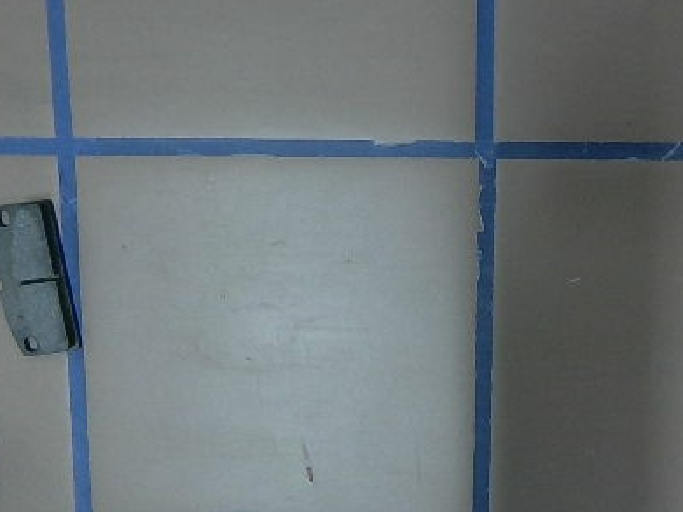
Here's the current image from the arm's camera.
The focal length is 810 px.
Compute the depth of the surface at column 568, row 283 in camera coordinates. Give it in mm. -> 453 millimeters
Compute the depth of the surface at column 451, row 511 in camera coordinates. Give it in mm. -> 484 millimeters
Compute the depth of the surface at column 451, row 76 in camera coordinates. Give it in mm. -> 442 millimeters
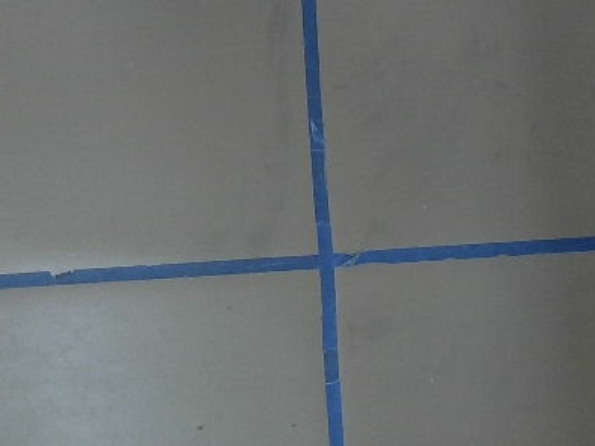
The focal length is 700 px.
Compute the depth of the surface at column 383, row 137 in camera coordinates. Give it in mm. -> 488 millimeters
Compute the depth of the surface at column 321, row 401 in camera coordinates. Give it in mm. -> 487 millimeters
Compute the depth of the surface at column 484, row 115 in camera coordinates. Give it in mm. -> 488 millimeters
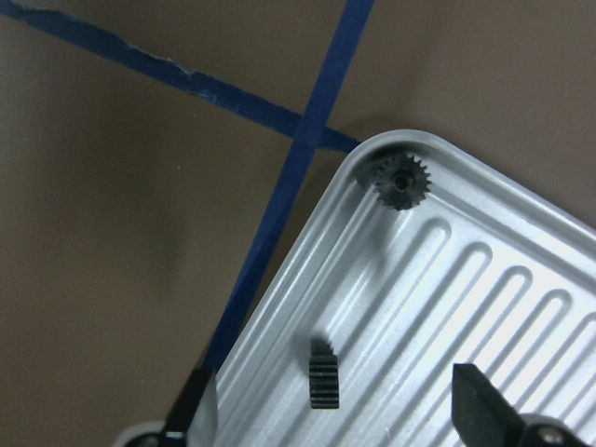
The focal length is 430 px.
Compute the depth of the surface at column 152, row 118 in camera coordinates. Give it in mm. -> 180 millimeters
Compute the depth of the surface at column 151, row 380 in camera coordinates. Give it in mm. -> 205 millimeters
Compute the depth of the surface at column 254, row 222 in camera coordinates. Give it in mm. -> 187 millimeters
